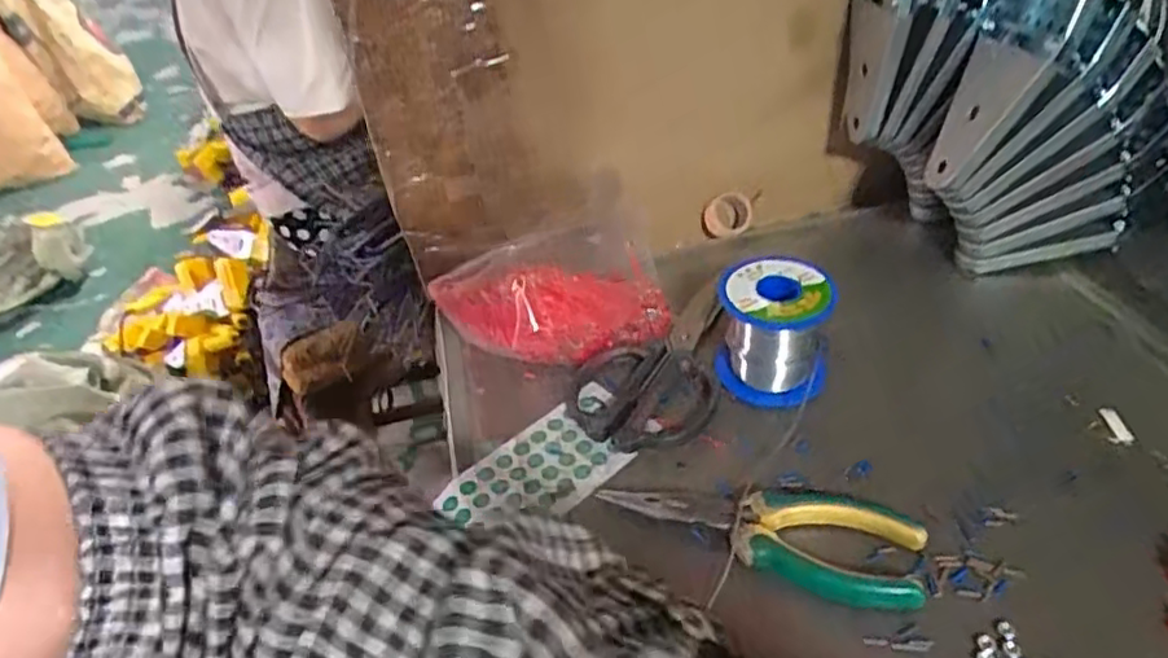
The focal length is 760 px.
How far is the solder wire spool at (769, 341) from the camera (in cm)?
44.1
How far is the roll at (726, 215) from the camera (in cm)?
56.9
